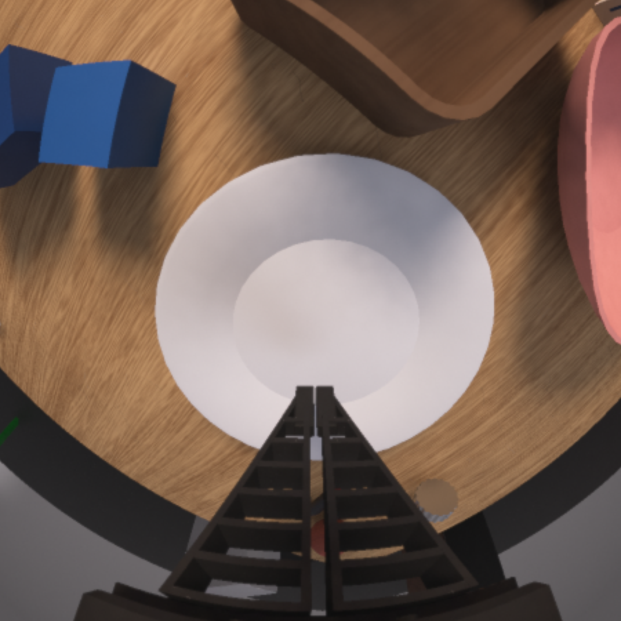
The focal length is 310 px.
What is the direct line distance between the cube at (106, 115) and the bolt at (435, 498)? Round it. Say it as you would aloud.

Thirty centimetres

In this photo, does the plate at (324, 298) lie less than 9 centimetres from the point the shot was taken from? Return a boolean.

False

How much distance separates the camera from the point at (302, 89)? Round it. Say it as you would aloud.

Eleven centimetres

